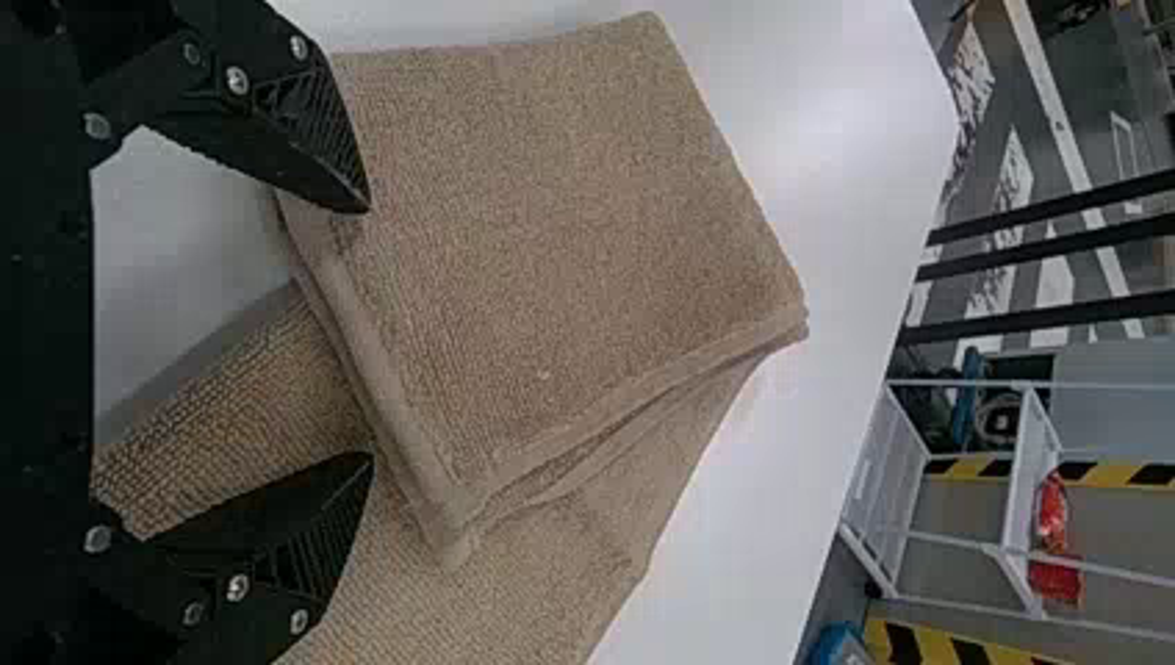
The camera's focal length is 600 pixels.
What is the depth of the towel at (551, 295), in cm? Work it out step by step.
Real size ≈ 16.9 cm
Edges: (423, 50), (630, 445)
Size in the image = sqrt((630 - 423)^2 + (445 - 50)^2) = 446 px
Depth = focal length * real size / size in the image = 600 * 16.9 / 446 = 22.7 cm
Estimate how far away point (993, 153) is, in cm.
336.3
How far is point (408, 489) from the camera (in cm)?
19.1
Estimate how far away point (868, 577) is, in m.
1.902
